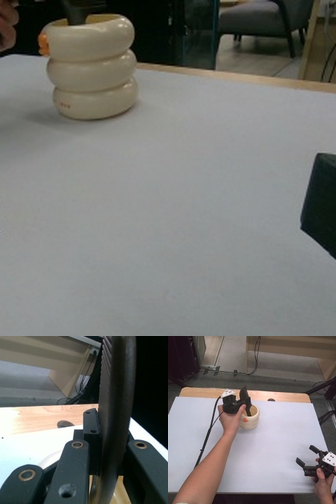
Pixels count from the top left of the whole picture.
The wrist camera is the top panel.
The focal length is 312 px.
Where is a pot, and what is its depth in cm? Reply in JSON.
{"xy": [92, 68], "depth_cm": 31.8}
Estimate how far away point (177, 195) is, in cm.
22.7
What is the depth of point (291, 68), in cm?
273.7
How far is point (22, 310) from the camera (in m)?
0.16
